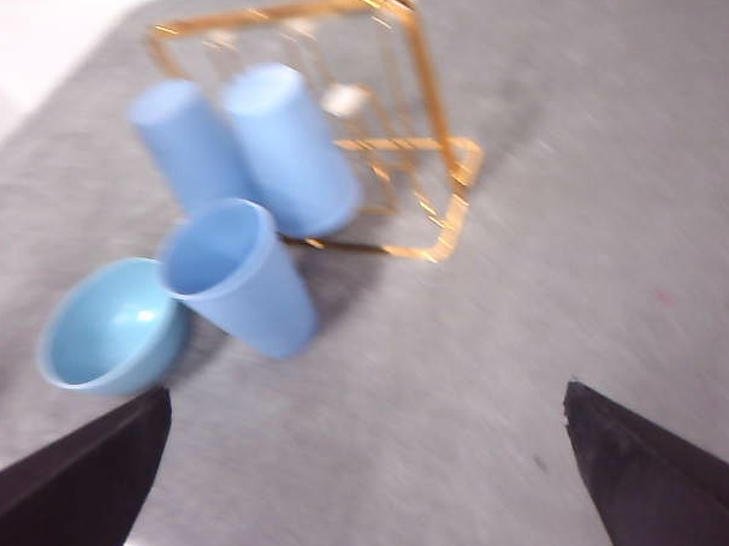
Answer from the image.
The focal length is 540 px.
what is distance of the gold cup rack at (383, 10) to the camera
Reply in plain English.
33.6 cm from the camera.
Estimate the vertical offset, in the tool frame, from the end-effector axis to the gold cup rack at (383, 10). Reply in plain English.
10.2 cm up in the wrist view.
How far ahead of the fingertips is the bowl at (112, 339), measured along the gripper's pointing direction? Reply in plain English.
Approximately 32.1 cm.
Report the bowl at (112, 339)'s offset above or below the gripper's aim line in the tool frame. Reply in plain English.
You'd move 15.6 cm down.
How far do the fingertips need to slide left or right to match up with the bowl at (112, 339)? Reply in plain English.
Best guess: 22.4 cm left.
